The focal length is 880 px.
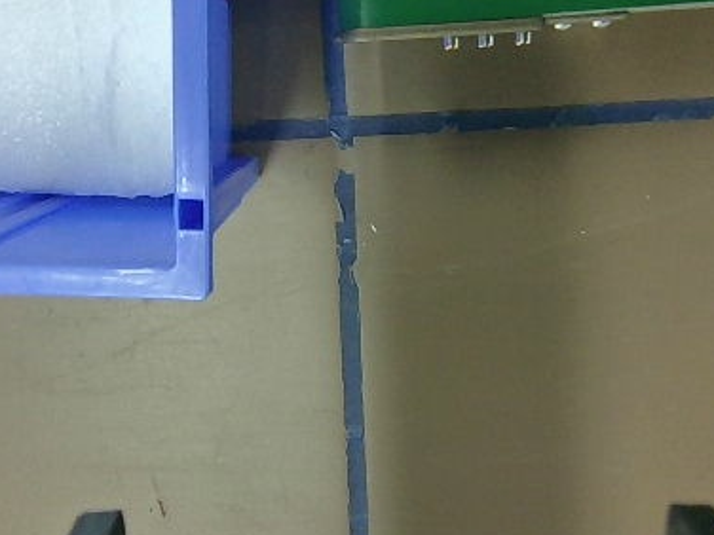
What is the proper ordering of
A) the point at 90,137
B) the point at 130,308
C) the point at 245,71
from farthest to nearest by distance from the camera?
the point at 130,308 → the point at 245,71 → the point at 90,137

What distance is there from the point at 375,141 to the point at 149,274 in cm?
16.4

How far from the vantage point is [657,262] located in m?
0.437

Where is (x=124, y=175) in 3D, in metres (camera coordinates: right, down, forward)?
(-0.105, -0.042, 0.392)

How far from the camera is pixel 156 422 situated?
456 mm

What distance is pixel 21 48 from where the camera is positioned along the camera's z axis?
0.381 meters

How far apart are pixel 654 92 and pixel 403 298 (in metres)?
0.155

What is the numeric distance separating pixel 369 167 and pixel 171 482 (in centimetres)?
19.4

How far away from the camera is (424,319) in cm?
44.3

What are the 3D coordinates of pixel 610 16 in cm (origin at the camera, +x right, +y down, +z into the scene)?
(9.9, -9.8, 34.2)

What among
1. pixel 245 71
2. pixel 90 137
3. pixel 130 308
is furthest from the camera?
pixel 130 308

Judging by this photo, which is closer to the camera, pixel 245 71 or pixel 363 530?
pixel 245 71

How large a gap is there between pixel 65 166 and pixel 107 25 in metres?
0.066

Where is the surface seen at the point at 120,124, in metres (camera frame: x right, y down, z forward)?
(-0.106, -0.064, 0.388)

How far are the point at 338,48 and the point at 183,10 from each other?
148 mm

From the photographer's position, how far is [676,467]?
46.0cm

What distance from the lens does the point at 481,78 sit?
417 millimetres

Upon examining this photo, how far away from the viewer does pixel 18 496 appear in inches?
18.32

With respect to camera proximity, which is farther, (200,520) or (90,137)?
(200,520)

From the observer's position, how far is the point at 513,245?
17.12 inches

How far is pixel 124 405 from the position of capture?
0.454 m

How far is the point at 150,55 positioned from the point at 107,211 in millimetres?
72

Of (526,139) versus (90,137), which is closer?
(90,137)
